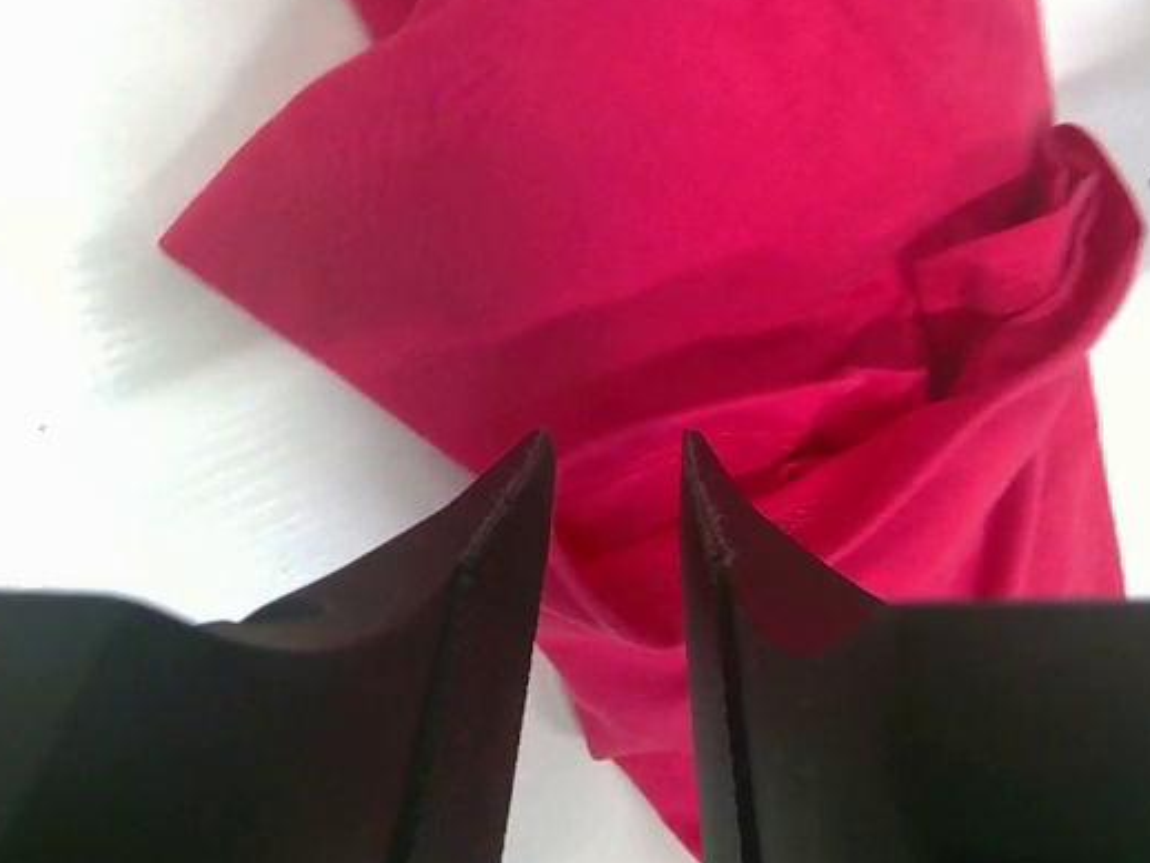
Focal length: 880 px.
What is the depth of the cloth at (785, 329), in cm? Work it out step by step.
Actual span ~ 18.3 cm
Opposite edges: (276, 329), (1100, 329)
Apparent span = 1100 - 276 = 824 px
Distance = focal length * actual span / apparent span = 880 * 18.3 / 824 = 19.5 cm
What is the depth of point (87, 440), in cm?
15.7
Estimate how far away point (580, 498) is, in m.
0.18
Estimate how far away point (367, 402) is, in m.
0.18
